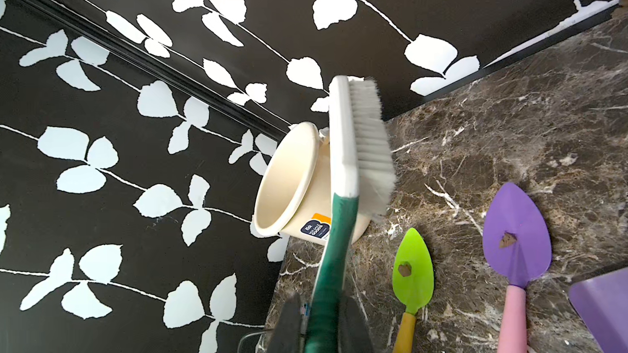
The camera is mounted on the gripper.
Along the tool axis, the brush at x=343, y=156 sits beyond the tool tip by 4.8 centimeters.
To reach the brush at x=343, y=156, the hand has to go right.
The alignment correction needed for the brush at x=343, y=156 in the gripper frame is 1.1 centimeters right and 2.7 centimeters up.
